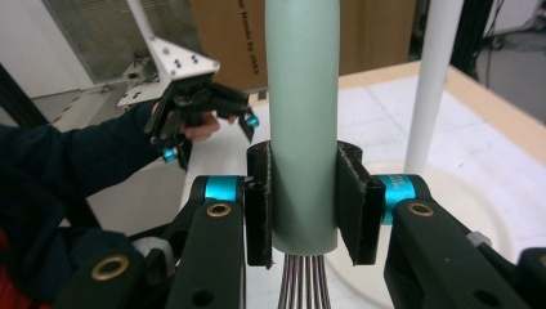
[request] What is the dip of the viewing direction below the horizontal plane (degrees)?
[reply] 38°
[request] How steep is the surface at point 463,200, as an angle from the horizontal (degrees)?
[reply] 1°
